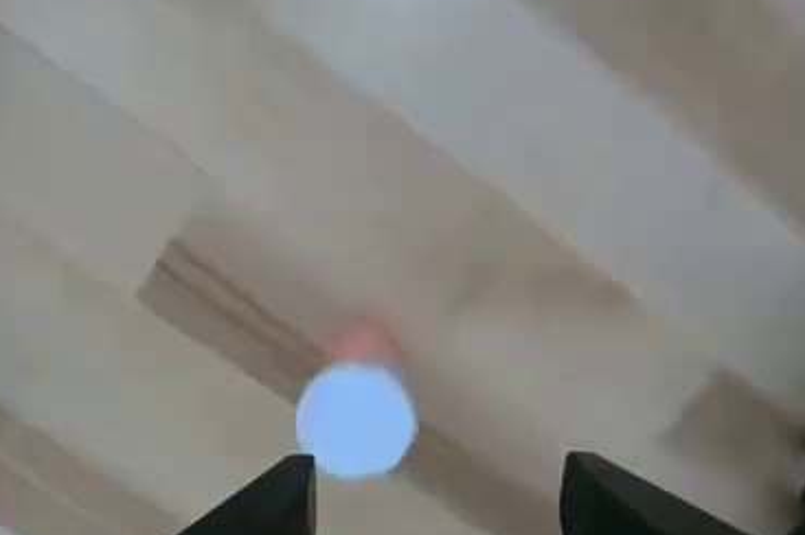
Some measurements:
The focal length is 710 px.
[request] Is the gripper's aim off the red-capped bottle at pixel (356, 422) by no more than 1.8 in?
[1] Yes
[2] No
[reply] 1
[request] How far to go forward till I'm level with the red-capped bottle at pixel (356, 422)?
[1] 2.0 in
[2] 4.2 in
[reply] 1
